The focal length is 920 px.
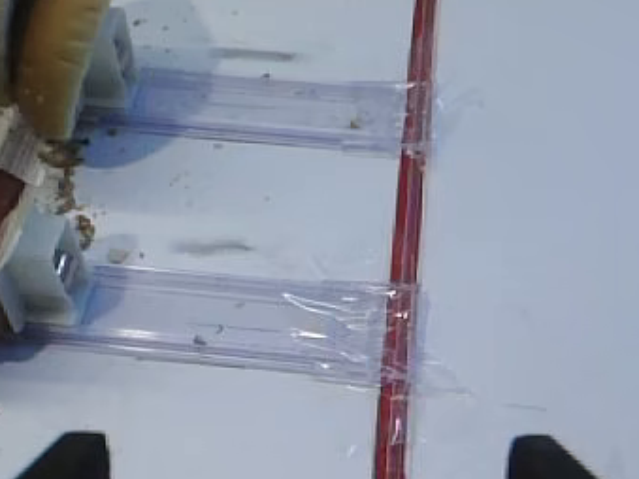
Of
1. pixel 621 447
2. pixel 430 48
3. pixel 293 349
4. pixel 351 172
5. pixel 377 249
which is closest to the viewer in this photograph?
pixel 621 447

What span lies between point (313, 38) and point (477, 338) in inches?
6.81

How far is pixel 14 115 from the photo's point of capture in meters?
0.400

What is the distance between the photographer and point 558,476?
0.102 metres

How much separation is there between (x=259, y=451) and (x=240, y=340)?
4.4cm

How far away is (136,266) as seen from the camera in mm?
352

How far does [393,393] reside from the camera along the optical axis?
0.321 metres

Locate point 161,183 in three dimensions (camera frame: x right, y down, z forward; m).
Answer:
(-0.065, -0.023, 0.378)

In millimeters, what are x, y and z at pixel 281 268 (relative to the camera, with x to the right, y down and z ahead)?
(-14, 11, 352)

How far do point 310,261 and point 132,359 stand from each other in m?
0.077

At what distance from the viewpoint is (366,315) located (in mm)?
340

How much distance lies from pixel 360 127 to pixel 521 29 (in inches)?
3.90

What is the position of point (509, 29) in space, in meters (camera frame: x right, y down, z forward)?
(0.089, -0.099, 0.435)

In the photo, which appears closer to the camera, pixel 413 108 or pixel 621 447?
pixel 621 447

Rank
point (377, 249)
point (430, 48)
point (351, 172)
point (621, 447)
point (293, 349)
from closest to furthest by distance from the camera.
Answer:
point (621, 447) < point (293, 349) < point (377, 249) < point (351, 172) < point (430, 48)

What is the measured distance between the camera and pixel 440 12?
1.453 ft

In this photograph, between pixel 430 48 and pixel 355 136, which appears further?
pixel 430 48

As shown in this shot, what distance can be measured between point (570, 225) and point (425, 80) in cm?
9.8

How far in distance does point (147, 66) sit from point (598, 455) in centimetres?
25.4

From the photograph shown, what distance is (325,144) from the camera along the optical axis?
39.1 centimetres

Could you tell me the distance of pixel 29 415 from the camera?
0.315 m

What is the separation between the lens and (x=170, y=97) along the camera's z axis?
408mm

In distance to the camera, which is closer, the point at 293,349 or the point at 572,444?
the point at 572,444
